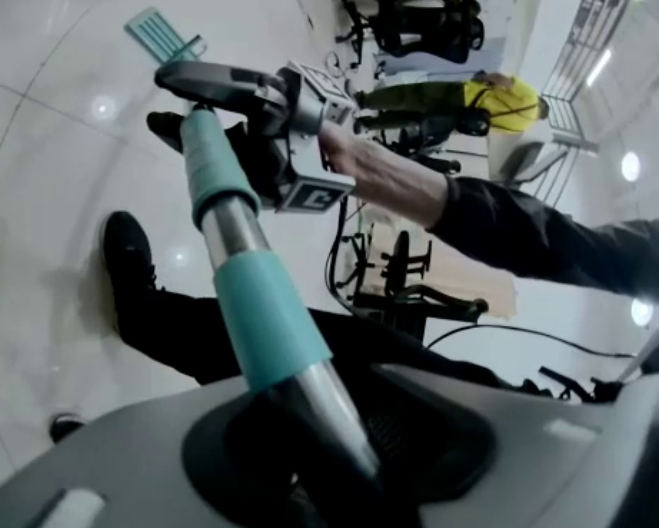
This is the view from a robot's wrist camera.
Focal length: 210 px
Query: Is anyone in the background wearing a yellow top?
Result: Yes, one person is.
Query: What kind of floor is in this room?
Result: A shiny, pale tiled floor.
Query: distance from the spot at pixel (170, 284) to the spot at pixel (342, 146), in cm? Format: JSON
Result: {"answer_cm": 51.8}
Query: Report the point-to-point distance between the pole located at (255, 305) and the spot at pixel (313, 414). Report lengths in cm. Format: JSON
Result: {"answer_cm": 5.0}
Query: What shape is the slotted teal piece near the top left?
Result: It is roughly rectangular, with long narrow slots through it.
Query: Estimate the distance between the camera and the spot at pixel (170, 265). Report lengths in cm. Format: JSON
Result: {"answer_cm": 46.9}
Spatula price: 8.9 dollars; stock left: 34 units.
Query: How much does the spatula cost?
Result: 8.9 dollars
